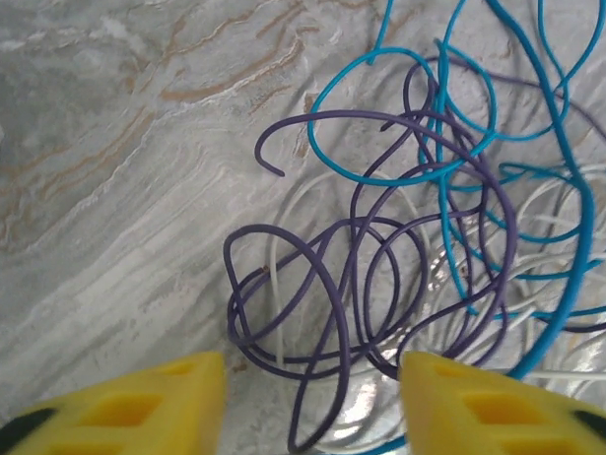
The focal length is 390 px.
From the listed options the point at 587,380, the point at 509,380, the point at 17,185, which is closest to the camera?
the point at 509,380

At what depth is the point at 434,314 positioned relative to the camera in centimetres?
13.4

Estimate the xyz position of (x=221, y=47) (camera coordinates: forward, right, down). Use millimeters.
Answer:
(133, -28, -62)

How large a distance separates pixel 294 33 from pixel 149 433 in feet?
0.428

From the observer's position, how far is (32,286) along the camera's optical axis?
0.116 meters

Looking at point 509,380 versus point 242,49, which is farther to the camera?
point 242,49

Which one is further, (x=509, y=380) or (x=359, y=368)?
(x=359, y=368)

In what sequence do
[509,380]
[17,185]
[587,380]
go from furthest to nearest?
[587,380]
[17,185]
[509,380]

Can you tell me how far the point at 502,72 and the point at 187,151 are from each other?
0.411 ft

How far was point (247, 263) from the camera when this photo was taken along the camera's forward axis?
12.8 centimetres

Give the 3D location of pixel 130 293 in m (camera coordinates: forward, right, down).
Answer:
(0.121, -0.054, 0.021)

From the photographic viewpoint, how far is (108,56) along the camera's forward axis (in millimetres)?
127

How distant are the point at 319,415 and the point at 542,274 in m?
0.098

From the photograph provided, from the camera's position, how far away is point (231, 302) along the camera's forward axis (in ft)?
0.410

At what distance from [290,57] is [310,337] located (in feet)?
0.321

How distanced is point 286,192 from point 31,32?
96mm

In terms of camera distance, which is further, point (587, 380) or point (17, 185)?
point (587, 380)

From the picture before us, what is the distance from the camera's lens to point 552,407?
0.210 feet

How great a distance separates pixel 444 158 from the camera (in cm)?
14.3

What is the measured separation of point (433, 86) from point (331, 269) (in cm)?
7.8

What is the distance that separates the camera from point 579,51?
0.523 ft

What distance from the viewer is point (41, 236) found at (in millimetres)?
118

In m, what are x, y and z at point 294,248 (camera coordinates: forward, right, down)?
(0.131, -0.003, 0.007)
